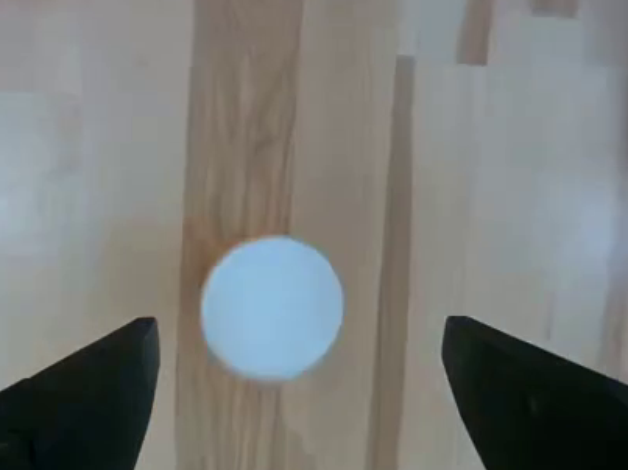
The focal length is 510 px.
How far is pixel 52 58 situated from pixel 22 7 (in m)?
0.023

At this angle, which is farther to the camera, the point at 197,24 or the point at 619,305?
the point at 619,305

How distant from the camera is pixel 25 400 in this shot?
0.063 metres

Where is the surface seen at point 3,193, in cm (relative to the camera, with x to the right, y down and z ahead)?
(-12.6, -1.7, 19.3)

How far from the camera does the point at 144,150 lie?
20.8 centimetres

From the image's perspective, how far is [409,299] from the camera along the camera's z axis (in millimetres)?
244

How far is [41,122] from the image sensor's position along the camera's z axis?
196 mm

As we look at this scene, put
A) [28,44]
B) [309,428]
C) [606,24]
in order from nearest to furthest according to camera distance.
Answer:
1. [28,44]
2. [309,428]
3. [606,24]

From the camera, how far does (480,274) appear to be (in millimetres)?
254

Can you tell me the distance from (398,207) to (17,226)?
6.55 inches

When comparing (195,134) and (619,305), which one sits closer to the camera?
(195,134)

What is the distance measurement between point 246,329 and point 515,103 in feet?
0.589

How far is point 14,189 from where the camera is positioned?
19.4cm

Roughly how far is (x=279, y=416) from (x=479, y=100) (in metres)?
0.176

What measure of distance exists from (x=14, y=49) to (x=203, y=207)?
0.099m

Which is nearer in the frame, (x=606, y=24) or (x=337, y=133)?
(x=337, y=133)

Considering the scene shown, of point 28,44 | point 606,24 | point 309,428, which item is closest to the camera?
point 28,44

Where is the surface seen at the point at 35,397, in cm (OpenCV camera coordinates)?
(-3.8, 2.2, 6.5)

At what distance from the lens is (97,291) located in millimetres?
205

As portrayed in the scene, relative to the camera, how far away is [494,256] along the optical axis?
0.840 ft

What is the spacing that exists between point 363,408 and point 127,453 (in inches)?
6.77

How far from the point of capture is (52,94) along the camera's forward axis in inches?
7.76

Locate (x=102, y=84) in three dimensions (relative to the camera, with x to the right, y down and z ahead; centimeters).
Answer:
(-8.8, -6.2, 20.2)
